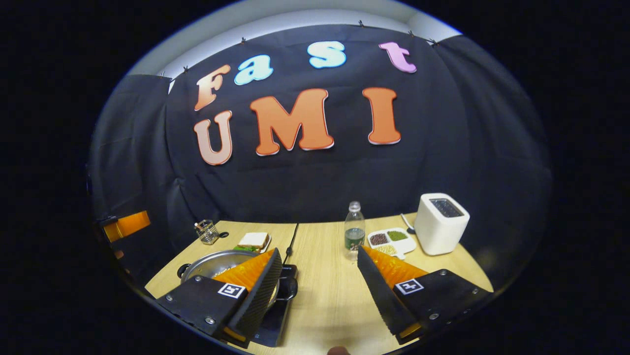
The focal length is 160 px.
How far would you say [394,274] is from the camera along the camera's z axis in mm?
83

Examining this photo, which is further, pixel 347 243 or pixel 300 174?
pixel 300 174

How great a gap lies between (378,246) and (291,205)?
0.469 metres

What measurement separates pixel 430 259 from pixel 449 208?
194mm

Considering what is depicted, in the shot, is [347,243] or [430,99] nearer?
[347,243]

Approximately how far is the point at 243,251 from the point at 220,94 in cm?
85.5

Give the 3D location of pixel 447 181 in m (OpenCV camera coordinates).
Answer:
(0.724, 0.002, 0.640)

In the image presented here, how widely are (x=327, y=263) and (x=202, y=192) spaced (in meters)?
0.860

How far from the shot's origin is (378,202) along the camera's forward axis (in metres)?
0.731

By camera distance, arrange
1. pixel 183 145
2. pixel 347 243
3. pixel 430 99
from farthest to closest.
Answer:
pixel 183 145 > pixel 430 99 > pixel 347 243

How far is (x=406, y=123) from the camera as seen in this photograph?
58.8cm

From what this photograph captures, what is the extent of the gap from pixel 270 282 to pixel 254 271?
0.016 metres

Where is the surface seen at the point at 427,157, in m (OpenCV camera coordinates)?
(0.551, -0.133, 0.628)

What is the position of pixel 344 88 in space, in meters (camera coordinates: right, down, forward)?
(0.127, -0.462, 0.572)

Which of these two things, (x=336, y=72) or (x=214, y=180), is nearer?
(x=336, y=72)

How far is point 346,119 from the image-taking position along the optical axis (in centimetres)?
62.1

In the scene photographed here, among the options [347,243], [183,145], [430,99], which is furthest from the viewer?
[183,145]

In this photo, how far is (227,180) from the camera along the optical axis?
2.492 ft

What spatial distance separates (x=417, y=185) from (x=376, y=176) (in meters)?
0.243

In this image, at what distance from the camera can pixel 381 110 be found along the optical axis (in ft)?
1.918

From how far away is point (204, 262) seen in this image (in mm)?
329

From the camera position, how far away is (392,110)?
1.898ft

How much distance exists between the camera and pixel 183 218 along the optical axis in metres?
0.634
